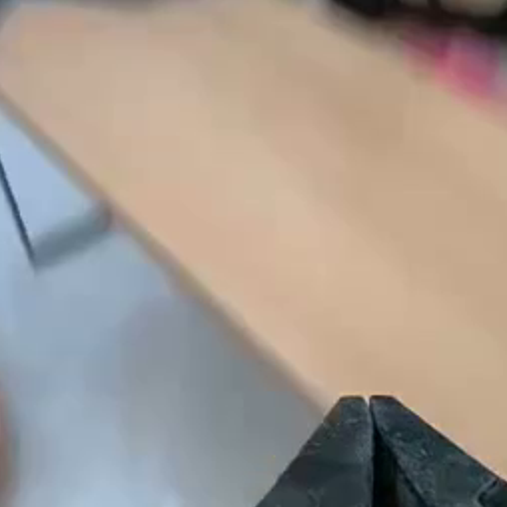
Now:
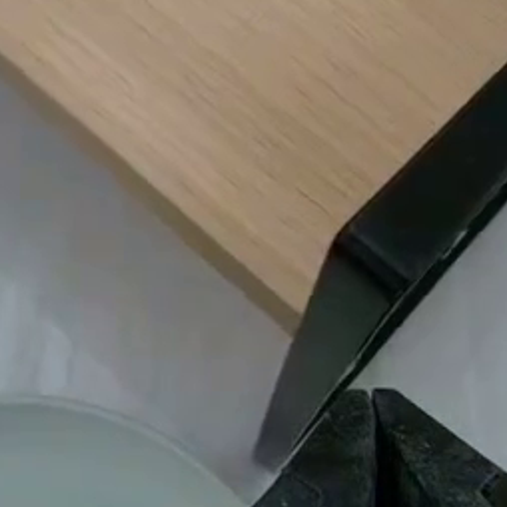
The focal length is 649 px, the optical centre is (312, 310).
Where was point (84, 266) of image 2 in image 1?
out of view
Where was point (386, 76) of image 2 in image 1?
out of view
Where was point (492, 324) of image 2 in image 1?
out of view
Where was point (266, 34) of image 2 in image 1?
out of view
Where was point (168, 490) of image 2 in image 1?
out of view
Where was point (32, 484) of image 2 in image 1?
out of view
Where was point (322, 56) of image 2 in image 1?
out of view
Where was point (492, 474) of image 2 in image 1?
on the gripper
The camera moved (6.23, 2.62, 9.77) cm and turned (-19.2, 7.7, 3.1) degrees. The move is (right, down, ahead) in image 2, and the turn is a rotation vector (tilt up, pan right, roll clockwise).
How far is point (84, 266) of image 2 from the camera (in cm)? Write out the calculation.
Same point in image 1: out of view, so can't triangulate
Depth by eye ≈ 26.0 cm
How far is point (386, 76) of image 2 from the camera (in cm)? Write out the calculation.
Same point in image 1: out of view, so can't triangulate
Depth by eye ≈ 13.0 cm
